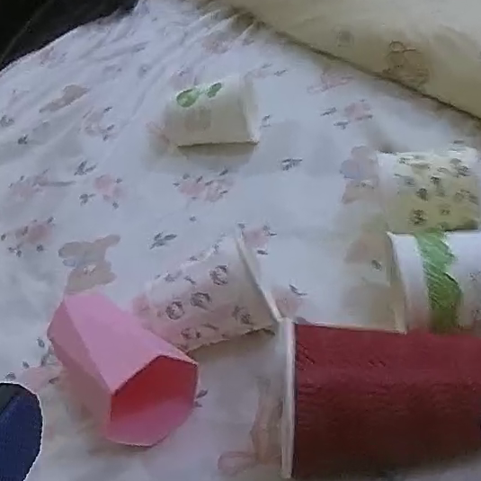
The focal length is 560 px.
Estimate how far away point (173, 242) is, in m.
0.44
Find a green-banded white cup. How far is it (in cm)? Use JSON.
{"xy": [460, 282], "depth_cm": 30.5}
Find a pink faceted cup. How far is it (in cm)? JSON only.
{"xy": [128, 377], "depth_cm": 28.5}
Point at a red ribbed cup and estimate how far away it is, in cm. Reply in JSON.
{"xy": [393, 399], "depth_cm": 25.1}
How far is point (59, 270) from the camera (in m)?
0.43
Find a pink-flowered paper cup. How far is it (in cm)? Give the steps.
Location: (209, 300)
Edges: (183, 262), (217, 343)
Size in pixels = sqrt((217 - 183)**2 + (343 - 262)**2) = 88 px
True size ~ 5.5 cm
Depth = focal length * true size / size in pixels = 560 * 5.5 / 88 = 35.0 cm
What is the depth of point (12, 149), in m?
0.56
